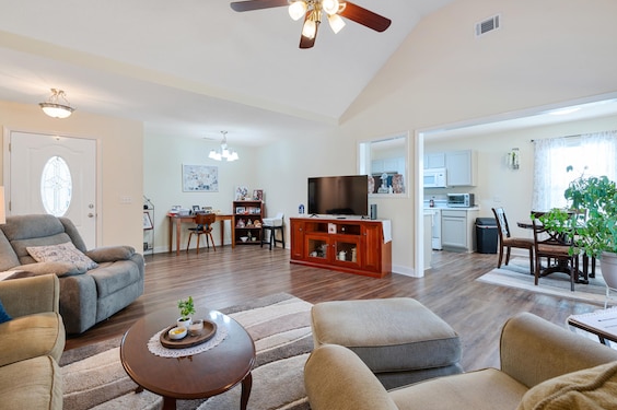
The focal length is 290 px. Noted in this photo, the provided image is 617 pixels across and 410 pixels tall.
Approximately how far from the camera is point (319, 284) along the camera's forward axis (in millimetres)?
3772

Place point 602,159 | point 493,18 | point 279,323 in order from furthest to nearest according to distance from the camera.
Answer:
point 602,159, point 493,18, point 279,323

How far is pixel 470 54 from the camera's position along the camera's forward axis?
3.58 meters

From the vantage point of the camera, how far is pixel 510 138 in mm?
5753

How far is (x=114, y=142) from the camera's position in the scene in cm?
460

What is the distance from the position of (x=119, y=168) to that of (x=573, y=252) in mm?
5902

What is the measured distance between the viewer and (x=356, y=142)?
16.3ft

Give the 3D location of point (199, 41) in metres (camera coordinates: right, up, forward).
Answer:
(-1.15, 1.74, 3.15)

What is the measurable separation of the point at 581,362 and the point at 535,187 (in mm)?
5728

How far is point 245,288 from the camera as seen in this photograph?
11.8 ft

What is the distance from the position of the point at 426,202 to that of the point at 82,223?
22.3 ft

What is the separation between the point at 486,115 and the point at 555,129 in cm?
296

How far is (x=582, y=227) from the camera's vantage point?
8.04 feet

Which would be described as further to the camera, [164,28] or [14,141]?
[14,141]

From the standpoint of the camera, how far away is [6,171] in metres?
3.85

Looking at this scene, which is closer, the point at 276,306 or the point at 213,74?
the point at 276,306

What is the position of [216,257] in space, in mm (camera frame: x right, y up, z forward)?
(-1768, -1018, 5544)

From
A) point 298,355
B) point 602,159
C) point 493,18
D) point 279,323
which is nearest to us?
point 298,355

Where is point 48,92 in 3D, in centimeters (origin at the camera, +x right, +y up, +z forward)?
(-309, 134, 356)

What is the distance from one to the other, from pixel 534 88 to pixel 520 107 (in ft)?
0.72

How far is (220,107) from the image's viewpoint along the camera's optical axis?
4.12 metres

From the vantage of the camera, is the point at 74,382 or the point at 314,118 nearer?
the point at 74,382

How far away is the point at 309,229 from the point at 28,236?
3.47 metres
